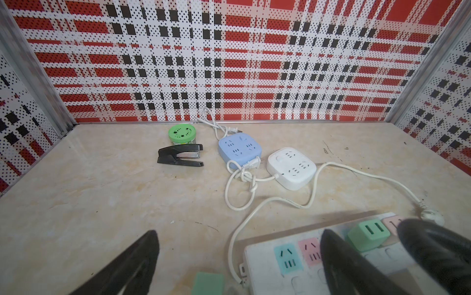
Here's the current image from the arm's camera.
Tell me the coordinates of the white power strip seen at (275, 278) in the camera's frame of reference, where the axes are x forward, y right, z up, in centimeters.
(22.8, 5.0, -17.0)
